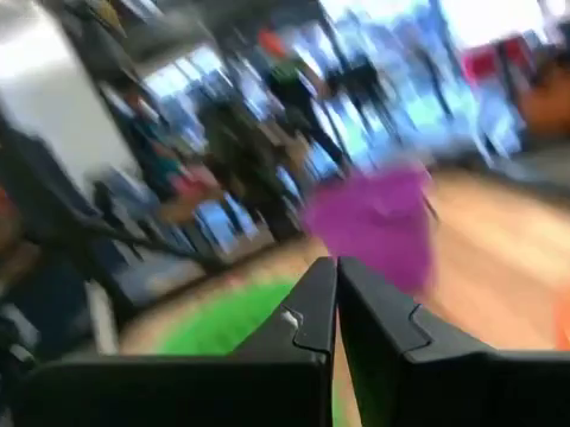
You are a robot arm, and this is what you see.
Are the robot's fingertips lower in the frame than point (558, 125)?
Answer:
yes
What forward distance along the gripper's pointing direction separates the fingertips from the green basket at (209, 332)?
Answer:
216 millimetres
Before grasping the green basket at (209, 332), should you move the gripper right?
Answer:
no
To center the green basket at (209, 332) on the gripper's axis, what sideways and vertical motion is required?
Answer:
107 millimetres left; 188 millimetres down
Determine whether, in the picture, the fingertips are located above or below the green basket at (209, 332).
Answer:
above
